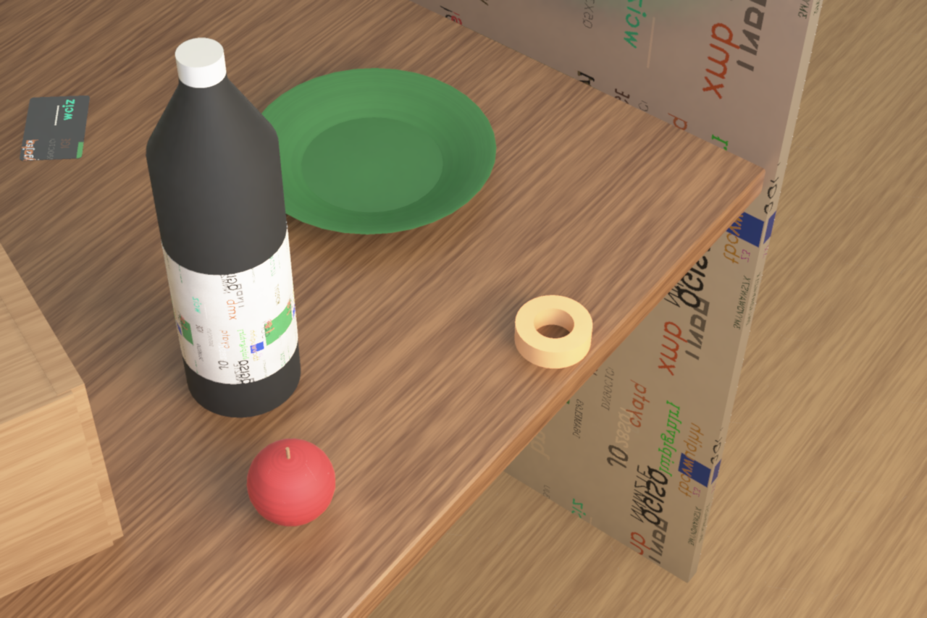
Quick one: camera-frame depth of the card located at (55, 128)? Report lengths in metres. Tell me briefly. Roughly 1.40 meters.
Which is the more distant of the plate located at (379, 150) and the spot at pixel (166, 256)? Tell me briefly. The plate located at (379, 150) is the more distant one.
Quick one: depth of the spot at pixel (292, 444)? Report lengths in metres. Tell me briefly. That's 1.09 meters.
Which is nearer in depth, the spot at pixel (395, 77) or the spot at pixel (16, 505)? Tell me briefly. That's the spot at pixel (16, 505).
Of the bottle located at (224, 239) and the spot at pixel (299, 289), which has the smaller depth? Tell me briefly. The bottle located at (224, 239), I think.
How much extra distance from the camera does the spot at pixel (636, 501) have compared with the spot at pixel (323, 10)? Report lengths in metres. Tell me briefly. Roughly 0.29 meters.
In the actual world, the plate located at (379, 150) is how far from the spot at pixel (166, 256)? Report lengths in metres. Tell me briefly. Around 0.34 meters.
